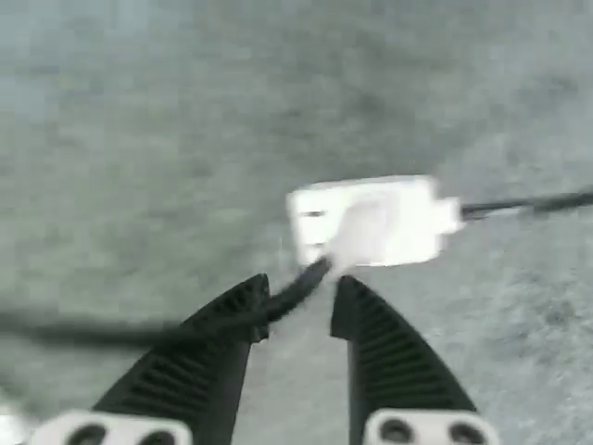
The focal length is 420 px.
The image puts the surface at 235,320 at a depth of 108 mm.
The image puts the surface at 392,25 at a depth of 150 mm.
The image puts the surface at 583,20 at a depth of 153 mm.
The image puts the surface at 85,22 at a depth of 147 mm.
